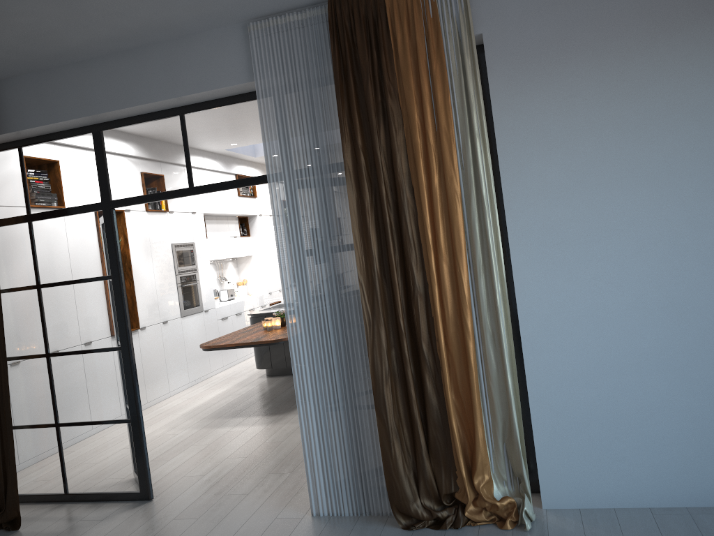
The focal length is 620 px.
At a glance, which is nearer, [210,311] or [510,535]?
[510,535]

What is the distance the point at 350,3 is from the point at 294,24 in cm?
38

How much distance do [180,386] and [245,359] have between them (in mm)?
1945

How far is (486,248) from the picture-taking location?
345 centimetres

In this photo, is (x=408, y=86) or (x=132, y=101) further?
(x=132, y=101)

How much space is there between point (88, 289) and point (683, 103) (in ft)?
13.1

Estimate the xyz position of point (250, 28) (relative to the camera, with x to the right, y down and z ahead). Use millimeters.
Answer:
(-651, -1367, 3782)

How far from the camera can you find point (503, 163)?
3469mm

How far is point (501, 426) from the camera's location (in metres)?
3.45

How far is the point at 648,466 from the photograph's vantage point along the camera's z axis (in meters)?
3.34

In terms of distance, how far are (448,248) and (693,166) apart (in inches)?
52.5

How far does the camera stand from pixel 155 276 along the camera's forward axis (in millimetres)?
7914

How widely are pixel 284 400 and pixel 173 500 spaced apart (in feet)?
8.45

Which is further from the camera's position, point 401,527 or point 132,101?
point 132,101

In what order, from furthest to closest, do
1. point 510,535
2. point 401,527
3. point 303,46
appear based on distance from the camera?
point 303,46, point 401,527, point 510,535

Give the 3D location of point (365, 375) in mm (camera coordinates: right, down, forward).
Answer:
(52, 741, 3696)

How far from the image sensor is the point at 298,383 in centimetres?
380

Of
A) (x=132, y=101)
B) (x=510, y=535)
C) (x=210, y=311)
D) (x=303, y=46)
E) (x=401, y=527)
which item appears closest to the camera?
(x=510, y=535)

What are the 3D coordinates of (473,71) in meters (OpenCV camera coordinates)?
(0.65, -1.01, 3.45)

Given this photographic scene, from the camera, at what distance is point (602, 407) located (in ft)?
11.1

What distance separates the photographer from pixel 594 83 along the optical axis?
10.9 feet

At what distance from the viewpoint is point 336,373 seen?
3.72m

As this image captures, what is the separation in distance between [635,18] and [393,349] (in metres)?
2.21
